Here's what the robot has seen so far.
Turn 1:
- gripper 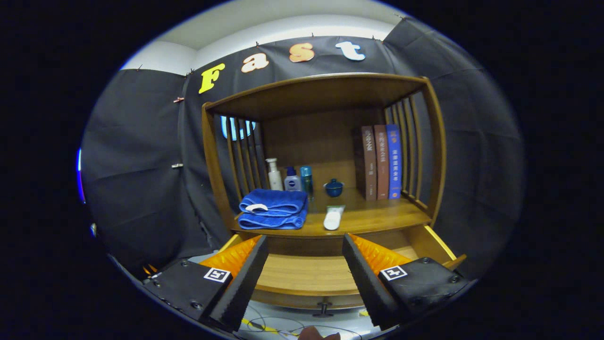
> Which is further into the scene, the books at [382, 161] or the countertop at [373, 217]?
books
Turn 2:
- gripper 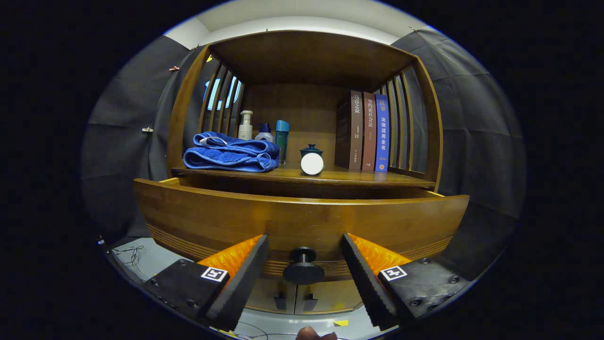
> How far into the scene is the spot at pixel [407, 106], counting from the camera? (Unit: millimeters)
302
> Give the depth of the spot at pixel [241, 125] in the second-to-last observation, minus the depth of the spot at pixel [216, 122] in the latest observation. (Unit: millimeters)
120
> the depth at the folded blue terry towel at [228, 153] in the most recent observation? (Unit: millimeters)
239
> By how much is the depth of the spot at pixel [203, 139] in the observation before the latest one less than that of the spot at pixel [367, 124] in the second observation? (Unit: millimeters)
73
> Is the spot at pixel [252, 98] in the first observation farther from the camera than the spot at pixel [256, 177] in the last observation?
Yes.
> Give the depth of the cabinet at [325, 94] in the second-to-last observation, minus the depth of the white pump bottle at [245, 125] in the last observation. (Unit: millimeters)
-61
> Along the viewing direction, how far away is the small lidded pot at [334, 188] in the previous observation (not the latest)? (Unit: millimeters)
524
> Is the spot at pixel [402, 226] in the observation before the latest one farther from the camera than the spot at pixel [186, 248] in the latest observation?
Yes.
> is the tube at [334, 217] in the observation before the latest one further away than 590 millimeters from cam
No.
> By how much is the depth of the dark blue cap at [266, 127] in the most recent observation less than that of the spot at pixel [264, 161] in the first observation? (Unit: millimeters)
185
